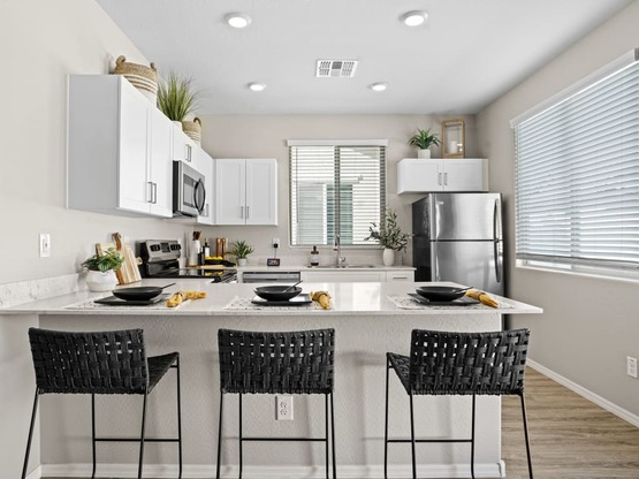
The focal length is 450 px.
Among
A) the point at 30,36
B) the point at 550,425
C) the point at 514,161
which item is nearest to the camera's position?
the point at 30,36

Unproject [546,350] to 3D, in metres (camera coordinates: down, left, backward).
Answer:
(0.96, -1.95, -3.95)

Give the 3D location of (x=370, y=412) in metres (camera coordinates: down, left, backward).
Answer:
(0.83, -0.24, -2.16)

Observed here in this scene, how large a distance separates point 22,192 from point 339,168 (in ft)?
12.2

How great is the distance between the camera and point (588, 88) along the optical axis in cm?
336

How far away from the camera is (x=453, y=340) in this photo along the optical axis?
5.67 ft

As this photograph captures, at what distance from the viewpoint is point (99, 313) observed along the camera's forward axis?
1865mm

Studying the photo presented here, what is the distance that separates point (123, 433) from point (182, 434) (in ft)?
0.95

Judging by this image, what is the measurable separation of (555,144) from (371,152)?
2.05 meters

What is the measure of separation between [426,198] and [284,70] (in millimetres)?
1866

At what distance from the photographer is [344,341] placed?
85.3 inches

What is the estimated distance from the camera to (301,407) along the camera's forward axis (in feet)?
7.11

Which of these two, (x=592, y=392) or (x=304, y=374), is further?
(x=592, y=392)

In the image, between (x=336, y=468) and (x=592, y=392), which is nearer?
(x=336, y=468)

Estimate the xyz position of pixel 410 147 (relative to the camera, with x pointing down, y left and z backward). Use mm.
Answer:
(-1072, -1060, -5293)

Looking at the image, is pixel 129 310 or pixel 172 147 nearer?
pixel 129 310

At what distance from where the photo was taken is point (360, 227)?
17.5 feet

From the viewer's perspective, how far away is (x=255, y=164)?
494 centimetres

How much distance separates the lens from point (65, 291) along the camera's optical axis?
238cm

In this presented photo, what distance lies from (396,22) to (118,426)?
295 centimetres

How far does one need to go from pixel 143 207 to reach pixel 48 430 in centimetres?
127

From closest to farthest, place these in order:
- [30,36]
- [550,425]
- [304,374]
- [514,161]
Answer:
[304,374], [30,36], [550,425], [514,161]

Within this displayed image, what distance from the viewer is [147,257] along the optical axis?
3455 mm
